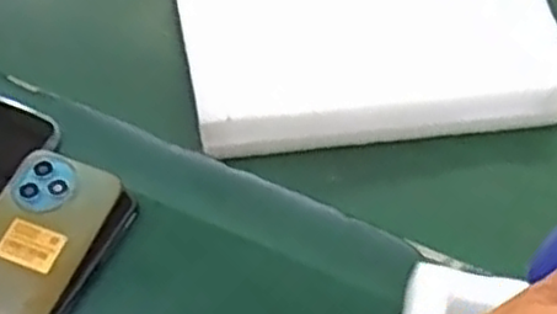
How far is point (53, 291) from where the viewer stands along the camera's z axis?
21.09 inches

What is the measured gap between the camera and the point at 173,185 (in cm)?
62.3

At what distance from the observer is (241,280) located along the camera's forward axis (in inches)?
22.11

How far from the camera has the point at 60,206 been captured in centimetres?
56.9

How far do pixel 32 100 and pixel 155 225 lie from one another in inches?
6.45

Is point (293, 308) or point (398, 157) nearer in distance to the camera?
point (293, 308)

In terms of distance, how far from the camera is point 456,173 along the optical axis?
26.13 inches

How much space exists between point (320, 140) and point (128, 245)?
0.543 ft

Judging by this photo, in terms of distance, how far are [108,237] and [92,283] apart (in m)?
0.03

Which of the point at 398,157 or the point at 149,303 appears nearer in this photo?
the point at 149,303

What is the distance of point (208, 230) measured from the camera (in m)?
0.57

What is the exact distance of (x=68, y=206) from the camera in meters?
0.57

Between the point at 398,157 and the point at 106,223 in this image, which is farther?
the point at 398,157

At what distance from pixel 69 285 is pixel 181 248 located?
7.8 centimetres

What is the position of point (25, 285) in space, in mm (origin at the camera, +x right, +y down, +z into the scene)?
(-164, 83, 535)

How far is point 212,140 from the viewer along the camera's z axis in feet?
2.03

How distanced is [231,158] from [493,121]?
0.20 meters

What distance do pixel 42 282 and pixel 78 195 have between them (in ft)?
0.23

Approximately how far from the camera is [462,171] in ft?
2.18

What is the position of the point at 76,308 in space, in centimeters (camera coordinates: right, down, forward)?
(-13.3, 10.0, 54.6)

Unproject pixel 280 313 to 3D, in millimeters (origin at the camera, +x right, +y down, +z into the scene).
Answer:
(1, 104, 559)
